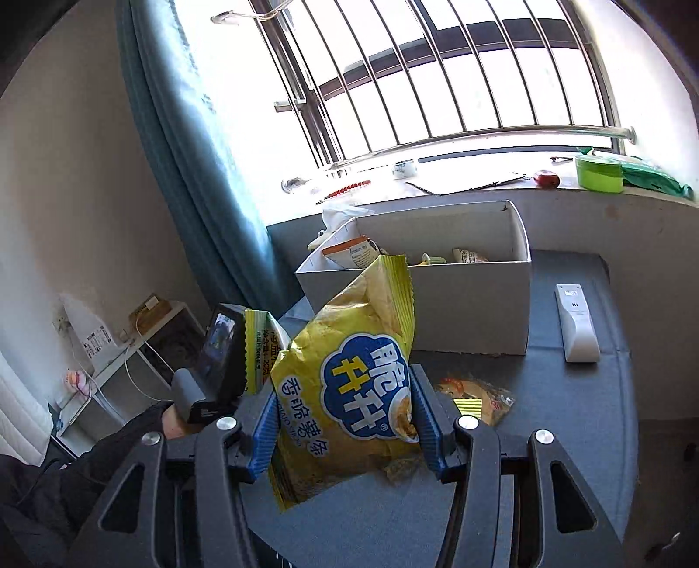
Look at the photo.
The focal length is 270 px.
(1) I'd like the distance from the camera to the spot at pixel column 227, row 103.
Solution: 65.9 cm.
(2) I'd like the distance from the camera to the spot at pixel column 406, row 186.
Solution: 61.7 cm.
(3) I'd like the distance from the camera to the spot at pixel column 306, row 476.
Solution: 9.0 cm.
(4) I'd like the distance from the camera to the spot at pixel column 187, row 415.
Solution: 18.3 cm.
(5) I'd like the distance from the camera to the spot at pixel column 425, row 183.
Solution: 56.2 cm.
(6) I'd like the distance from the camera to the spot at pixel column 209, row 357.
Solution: 23.3 cm.
